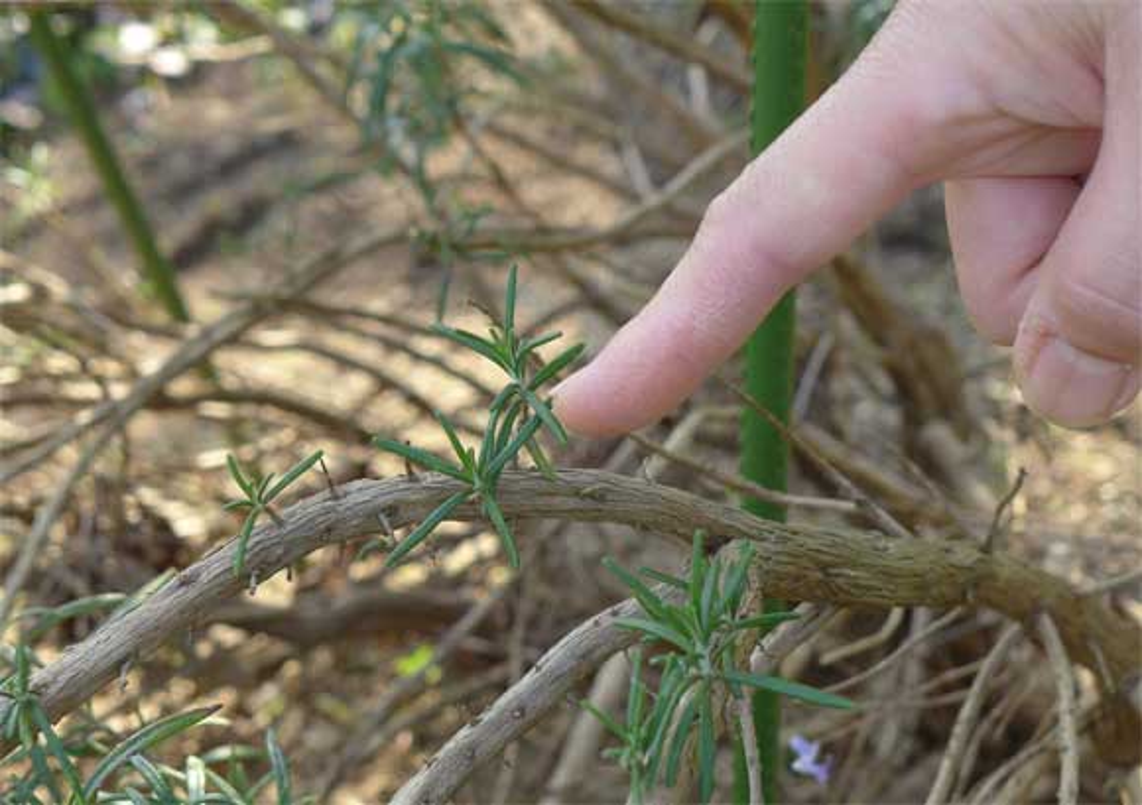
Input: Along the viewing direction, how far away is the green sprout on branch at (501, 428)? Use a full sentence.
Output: The green sprout on branch at (501, 428) is at a depth of 0.269 m.
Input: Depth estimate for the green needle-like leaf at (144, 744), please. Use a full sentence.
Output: The depth at the green needle-like leaf at (144, 744) is 0.270 m.
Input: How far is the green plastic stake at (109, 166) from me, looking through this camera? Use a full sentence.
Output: The green plastic stake at (109, 166) has a depth from the camera of 0.639 m.
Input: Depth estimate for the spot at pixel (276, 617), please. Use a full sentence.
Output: The spot at pixel (276, 617) lies at roughly 0.524 m from the camera.
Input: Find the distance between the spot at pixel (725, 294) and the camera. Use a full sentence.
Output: The estimated depth of the spot at pixel (725, 294) from the camera is 0.309 m.
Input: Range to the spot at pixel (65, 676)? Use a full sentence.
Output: The distance from the camera to the spot at pixel (65, 676) is 0.256 m.
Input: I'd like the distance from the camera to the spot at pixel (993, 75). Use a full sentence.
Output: The estimated depth of the spot at pixel (993, 75) from the camera is 0.283 m.
